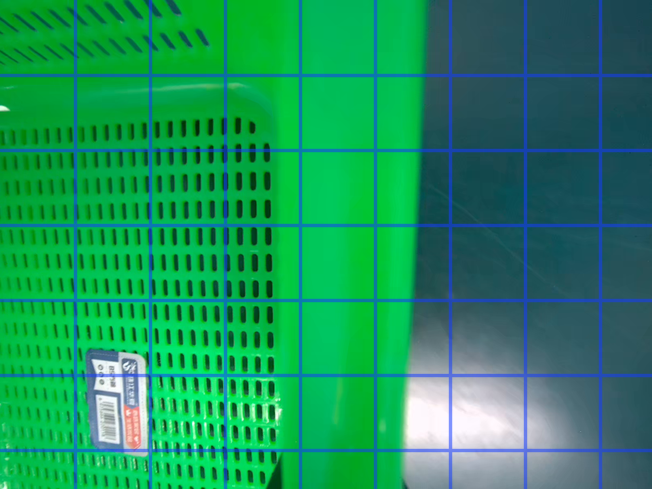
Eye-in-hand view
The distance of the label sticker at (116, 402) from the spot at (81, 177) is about 10.5 centimetres.
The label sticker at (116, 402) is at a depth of 13.7 centimetres.
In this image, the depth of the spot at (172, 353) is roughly 13.3 centimetres.
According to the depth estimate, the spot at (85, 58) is 10.5 centimetres from the camera.
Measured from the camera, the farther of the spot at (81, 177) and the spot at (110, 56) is the spot at (81, 177).
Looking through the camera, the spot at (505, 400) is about 12.2 centimetres away.
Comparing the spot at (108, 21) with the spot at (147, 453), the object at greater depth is the spot at (147, 453).
